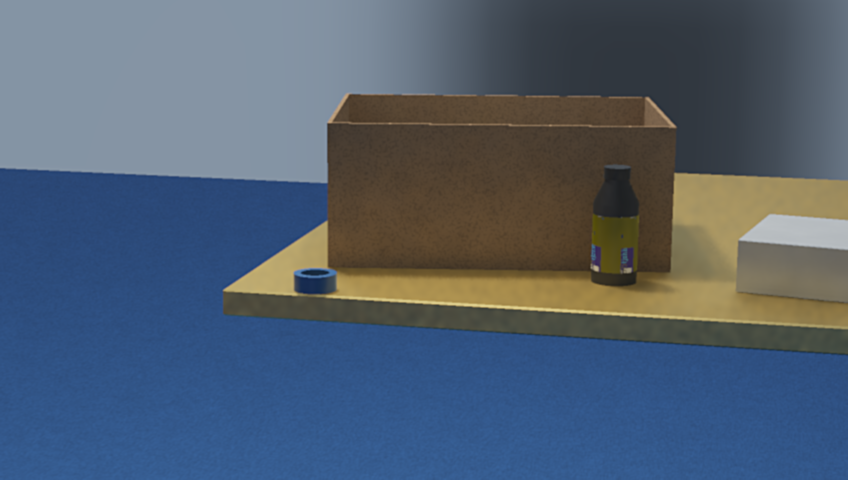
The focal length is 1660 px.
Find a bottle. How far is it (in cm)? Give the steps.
Position in the image: (615, 230)
Opposite edges: (613, 285), (617, 165)
Size in the image = √((617 − 613)² + (285 − 165)²) = 120 px
Real size ≈ 13.4 cm
Depth = focal length × real size / size in the image = 1660 × 13.4 / 120 = 185.4 cm
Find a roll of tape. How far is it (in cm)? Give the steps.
Position in the image: (315, 281)
Opposite edges: (293, 281), (336, 281)
Size in the image = 336 − 293 = 43 px
Real size ≈ 4.7 cm
Depth = focal length × real size / size in the image = 1660 × 4.7 / 43 = 181.4 cm
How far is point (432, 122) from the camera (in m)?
2.200
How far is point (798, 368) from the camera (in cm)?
410.3
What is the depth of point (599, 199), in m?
1.851
